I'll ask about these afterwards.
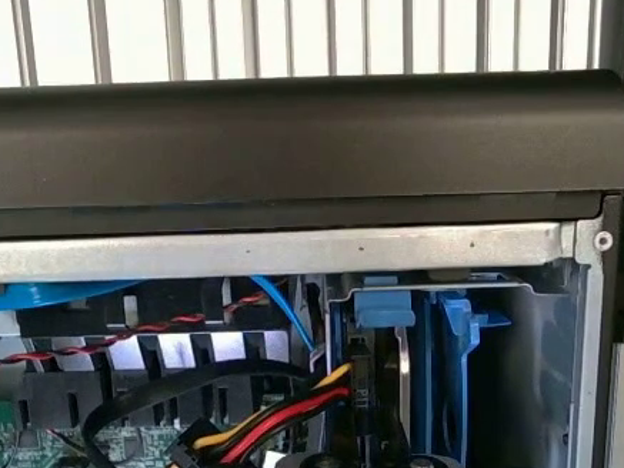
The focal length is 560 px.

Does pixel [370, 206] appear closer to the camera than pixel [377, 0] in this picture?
yes

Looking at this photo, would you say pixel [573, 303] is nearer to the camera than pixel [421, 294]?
yes

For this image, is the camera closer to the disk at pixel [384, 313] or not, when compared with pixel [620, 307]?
yes

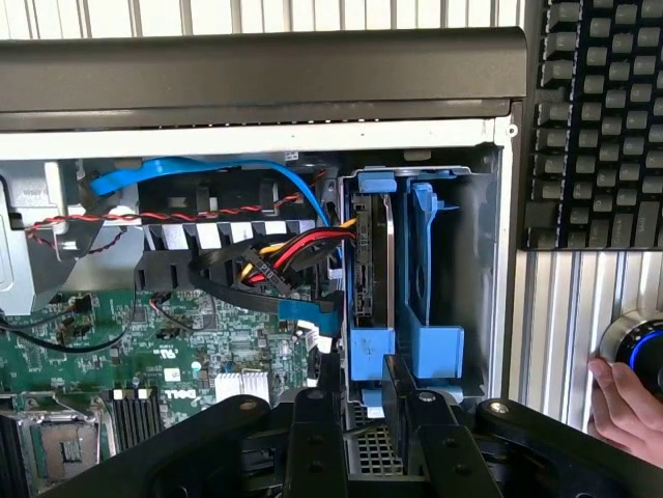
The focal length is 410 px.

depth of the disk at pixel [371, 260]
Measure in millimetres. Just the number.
193

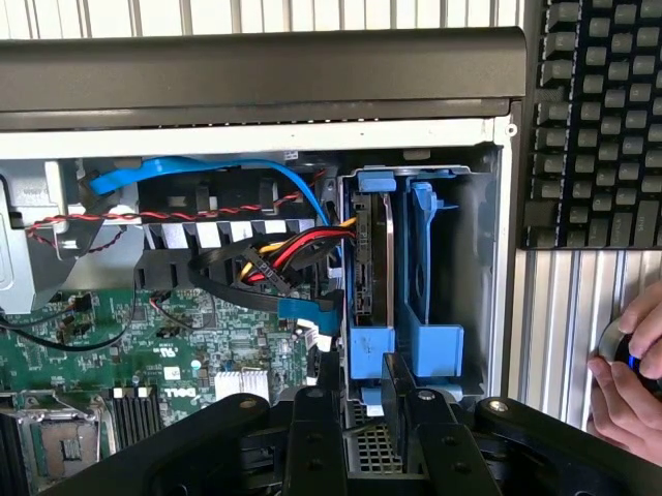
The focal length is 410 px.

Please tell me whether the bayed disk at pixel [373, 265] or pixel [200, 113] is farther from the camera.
bayed disk at pixel [373, 265]

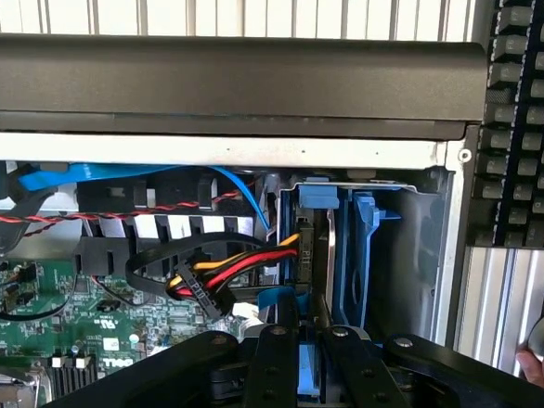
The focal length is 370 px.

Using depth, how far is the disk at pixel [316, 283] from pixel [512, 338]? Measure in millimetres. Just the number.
285

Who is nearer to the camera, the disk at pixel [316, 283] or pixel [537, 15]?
disk at pixel [316, 283]

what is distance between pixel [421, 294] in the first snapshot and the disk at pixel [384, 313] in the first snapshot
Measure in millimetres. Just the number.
49

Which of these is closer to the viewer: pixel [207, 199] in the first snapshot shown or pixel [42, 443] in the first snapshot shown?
pixel [207, 199] in the first snapshot shown

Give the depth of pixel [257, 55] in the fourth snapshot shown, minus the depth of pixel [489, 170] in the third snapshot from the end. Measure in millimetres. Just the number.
-48

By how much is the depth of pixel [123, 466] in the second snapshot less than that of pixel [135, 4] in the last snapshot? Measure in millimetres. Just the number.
222

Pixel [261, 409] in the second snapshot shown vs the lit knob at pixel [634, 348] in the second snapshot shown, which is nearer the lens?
pixel [261, 409] in the second snapshot shown

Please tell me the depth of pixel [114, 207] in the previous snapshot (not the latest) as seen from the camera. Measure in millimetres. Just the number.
232

